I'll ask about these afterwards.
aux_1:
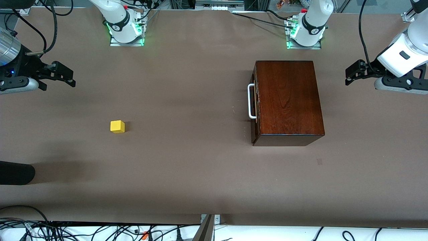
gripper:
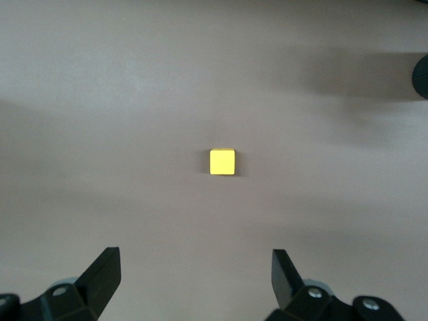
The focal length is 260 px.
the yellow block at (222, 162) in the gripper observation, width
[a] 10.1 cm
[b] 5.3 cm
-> [b] 5.3 cm
